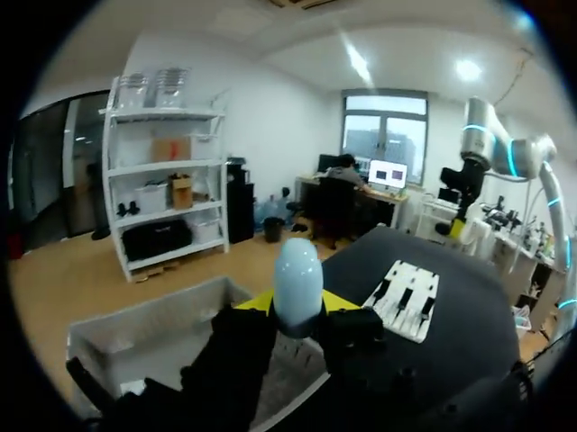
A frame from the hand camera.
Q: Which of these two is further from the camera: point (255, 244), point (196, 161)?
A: point (255, 244)
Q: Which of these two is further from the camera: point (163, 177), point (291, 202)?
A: point (291, 202)
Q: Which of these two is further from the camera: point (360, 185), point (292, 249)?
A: point (360, 185)
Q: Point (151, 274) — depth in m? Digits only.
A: 1.34
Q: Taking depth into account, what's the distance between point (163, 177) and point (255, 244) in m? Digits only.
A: 1.31
